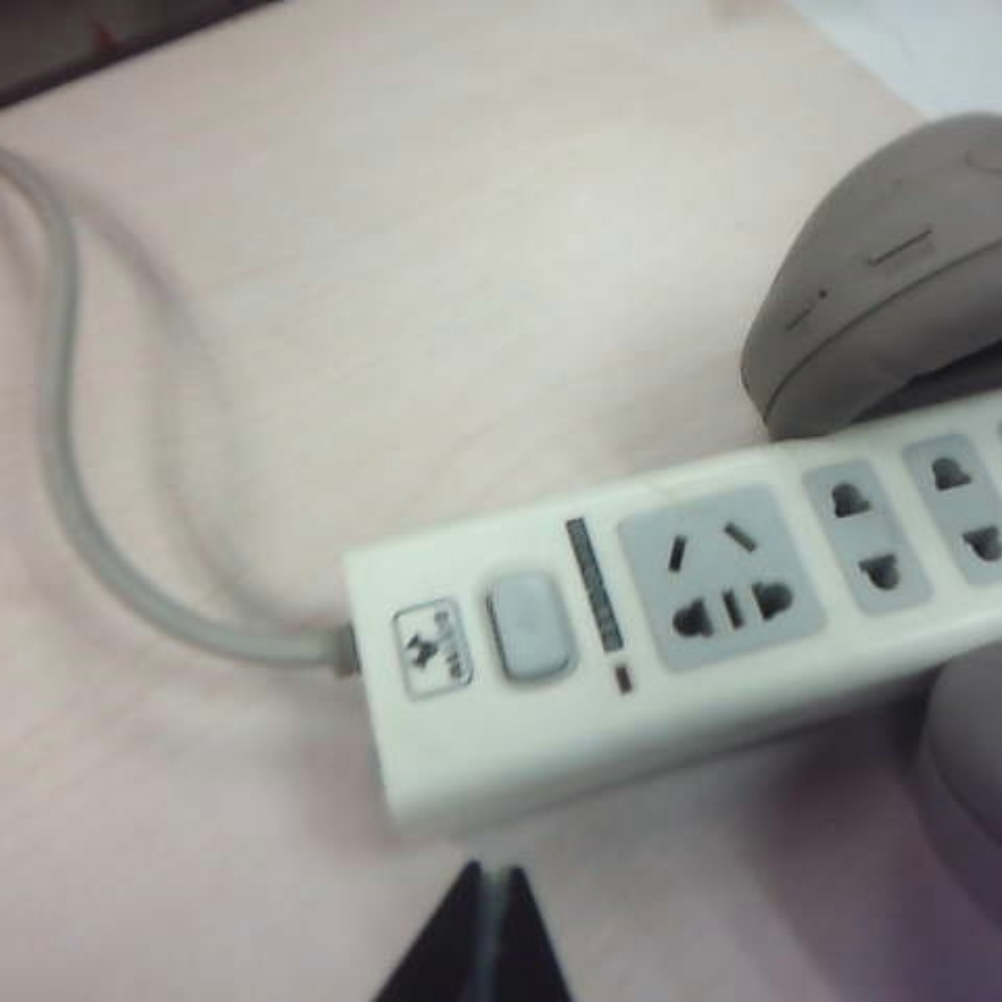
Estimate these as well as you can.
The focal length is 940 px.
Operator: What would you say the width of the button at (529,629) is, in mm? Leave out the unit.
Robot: 15
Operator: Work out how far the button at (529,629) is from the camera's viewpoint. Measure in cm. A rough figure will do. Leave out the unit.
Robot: 18
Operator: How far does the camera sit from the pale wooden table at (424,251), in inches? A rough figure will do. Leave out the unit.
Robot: 11
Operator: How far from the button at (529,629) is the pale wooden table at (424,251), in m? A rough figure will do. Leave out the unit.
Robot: 0.13
